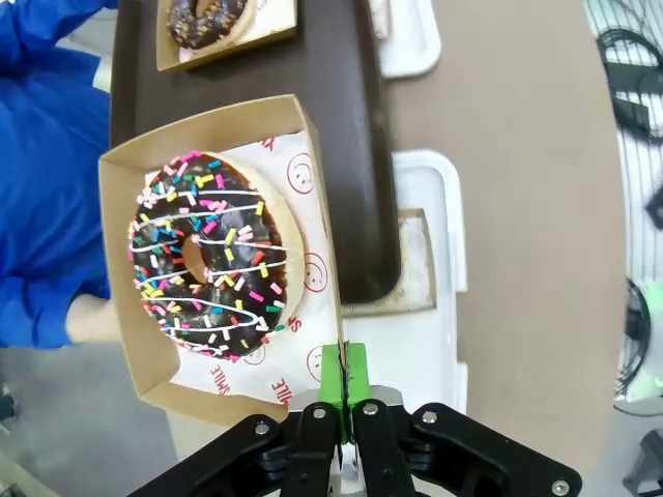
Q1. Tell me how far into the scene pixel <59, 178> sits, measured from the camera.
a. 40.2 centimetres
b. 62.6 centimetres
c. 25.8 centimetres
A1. a

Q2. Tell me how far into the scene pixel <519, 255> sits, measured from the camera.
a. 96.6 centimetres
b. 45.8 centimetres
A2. b

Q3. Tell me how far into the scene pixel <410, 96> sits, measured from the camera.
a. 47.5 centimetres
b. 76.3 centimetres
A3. a

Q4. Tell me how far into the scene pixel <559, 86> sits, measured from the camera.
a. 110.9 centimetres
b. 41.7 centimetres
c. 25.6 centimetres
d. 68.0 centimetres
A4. b

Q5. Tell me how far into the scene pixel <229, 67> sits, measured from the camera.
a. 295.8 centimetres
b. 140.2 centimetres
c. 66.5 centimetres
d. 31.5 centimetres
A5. d

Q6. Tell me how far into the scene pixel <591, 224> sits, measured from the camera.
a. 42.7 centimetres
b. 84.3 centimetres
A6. a

